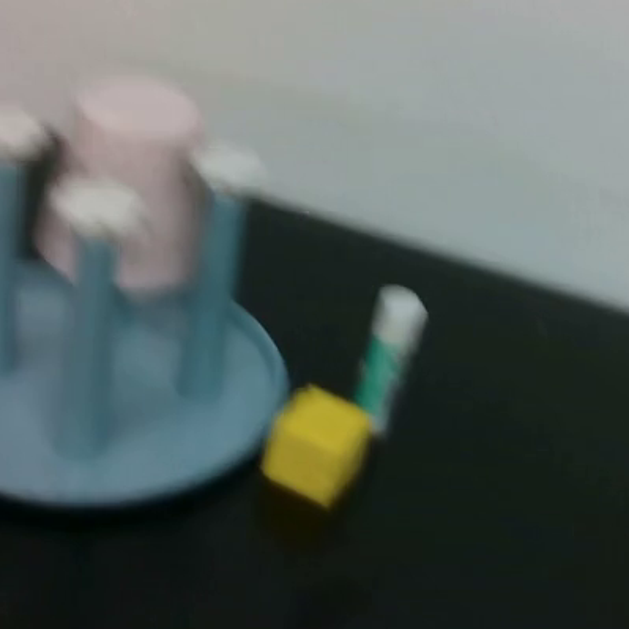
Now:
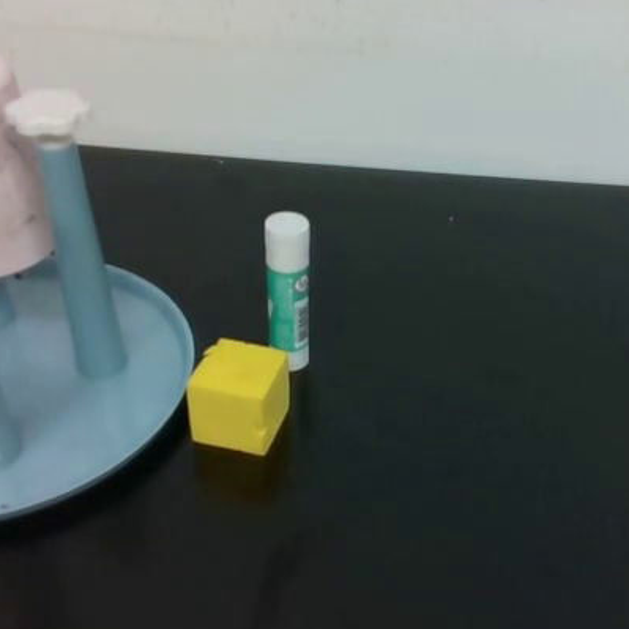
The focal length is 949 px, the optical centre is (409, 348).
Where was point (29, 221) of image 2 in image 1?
[180, 251]
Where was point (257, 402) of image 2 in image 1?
[333, 454]
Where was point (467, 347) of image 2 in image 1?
[529, 453]
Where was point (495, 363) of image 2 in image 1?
[552, 474]
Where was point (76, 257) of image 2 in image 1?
[208, 287]
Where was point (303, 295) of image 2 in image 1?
[396, 367]
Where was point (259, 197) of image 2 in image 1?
[368, 266]
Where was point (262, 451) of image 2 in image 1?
[326, 502]
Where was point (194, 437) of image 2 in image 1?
[266, 473]
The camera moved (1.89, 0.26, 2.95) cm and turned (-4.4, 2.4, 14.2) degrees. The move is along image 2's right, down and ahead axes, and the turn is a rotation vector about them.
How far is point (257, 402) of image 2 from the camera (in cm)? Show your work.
Same point in image 1: (333, 454)
Lens distortion: small
Corrected for the turn = (333, 454) rotated by (4.4, -2.4, -14.2) degrees = (313, 402)
Shift in x = 313 - 257 = 56 px
Pixels from centre = 313 - 409 = -96 px
Depth = (focal length * move right - pixels from centre * move ahead) / shift = (949 * 1.89 - (-96) * 2.95) / 56 = (1793.61 - (-283.2)) / 56 = 2076.81 / 56 = 37.1 cm
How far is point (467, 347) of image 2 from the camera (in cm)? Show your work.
Same point in image 1: (529, 453)
Lens distortion: small
Corrected for the turn = (529, 453) rotated by (4.4, -2.4, -14.2) degrees = (502, 353)
Shift in x = 502 - 467 = 35 px
Pixels from centre = 502 - 409 = 93 px
Depth = (focal length * move right - pixels from centre * move ahead) / shift = (949 * 1.89 - 93 * 2.95) / 35 = (1793.61 - 274.35) / 35 = 1519.26 / 35 = 43.4 cm
